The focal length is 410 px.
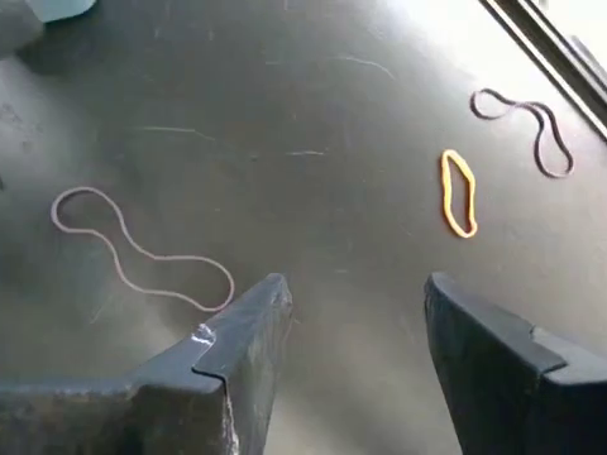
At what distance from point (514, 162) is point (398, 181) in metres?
0.121

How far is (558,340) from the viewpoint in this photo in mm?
66

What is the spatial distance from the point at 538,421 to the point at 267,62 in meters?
0.350

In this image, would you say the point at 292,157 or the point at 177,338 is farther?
the point at 292,157

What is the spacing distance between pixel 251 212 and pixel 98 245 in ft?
0.377

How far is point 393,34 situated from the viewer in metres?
0.381

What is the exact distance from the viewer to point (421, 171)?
0.362 m

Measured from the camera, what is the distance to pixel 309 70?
361 mm

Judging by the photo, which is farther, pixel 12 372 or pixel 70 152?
pixel 70 152

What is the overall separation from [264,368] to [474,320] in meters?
0.041

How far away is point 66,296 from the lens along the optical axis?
303 millimetres

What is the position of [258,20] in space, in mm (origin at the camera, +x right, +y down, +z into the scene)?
(-39, -182, 362)

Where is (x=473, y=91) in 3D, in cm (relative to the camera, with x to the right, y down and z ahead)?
(16.3, -13.0, 38.5)

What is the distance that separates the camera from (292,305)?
325 mm

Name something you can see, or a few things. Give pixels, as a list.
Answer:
- dark band [538, 111]
- orange band [459, 191]

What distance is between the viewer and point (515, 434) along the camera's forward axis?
0.064 meters

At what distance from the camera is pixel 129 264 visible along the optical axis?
12.30 inches

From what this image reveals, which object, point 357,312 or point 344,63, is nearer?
point 357,312
